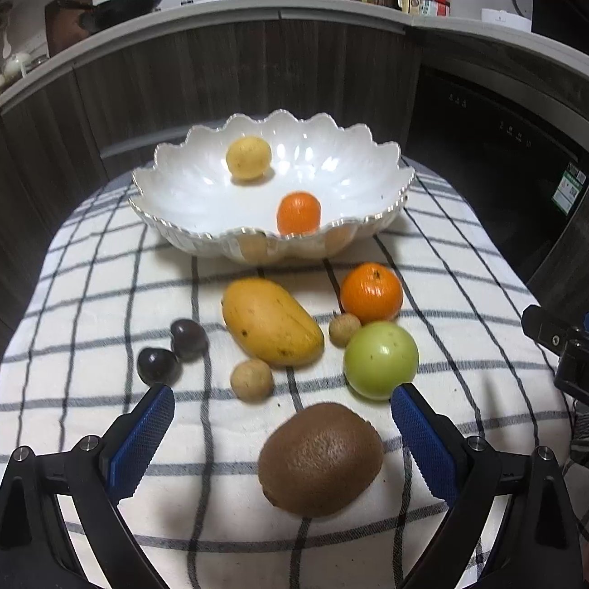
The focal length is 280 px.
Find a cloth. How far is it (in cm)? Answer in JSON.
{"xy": [113, 285], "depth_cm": 23.5}
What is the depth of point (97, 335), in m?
0.201
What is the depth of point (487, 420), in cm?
15.2
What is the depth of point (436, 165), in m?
0.614
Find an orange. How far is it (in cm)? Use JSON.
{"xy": [372, 295], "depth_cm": 18.4}
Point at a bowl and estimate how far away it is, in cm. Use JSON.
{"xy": [209, 213], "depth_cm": 28.3}
